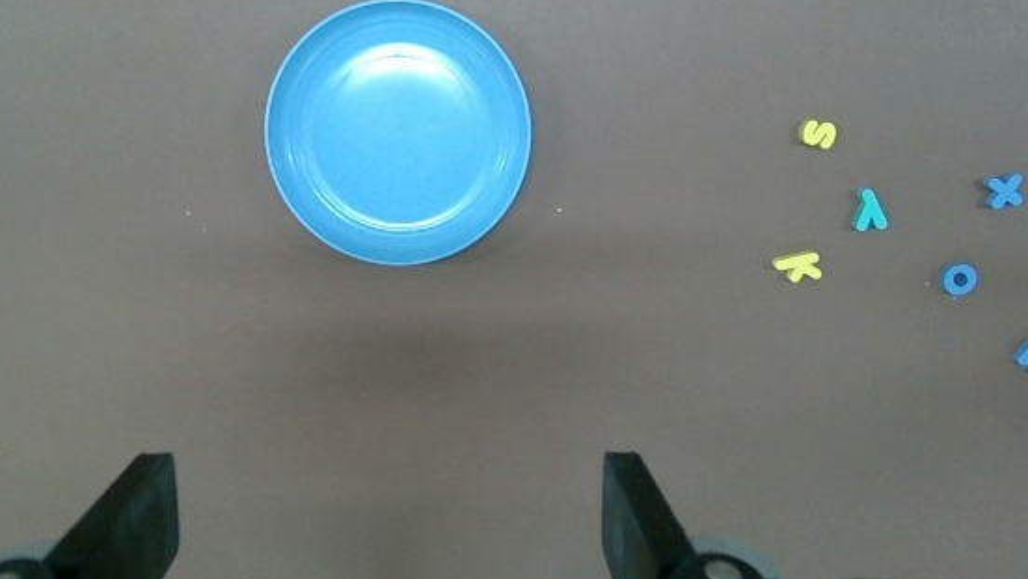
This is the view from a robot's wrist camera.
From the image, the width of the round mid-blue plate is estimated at 19.8 cm.
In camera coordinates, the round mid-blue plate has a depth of 55.0 cm.
